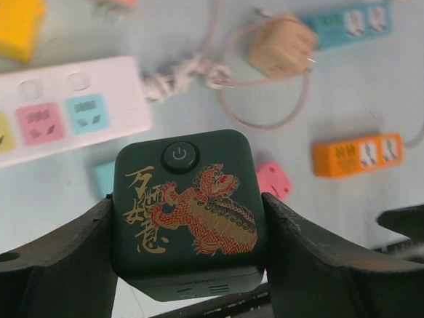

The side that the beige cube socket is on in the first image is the right.
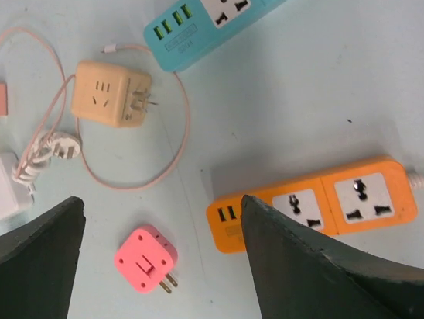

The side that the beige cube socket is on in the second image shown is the left.
